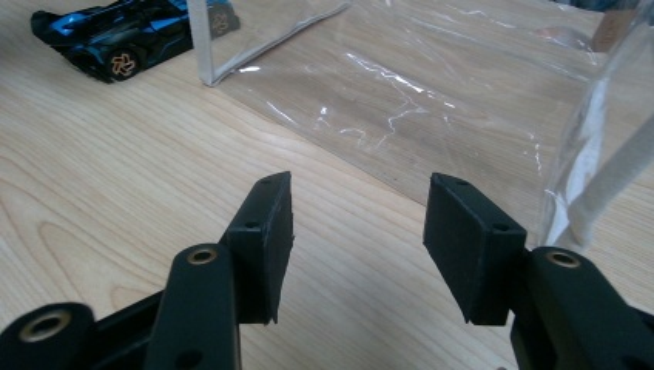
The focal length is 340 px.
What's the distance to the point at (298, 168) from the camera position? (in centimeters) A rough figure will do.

The depth is 20 cm.

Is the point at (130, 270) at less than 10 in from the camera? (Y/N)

Y

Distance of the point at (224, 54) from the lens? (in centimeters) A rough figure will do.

Maybe 26 cm.

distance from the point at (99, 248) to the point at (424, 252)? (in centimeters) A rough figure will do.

Around 16 cm, point to point.

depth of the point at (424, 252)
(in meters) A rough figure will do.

0.16 m from the camera.

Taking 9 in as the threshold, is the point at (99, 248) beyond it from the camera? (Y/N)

N

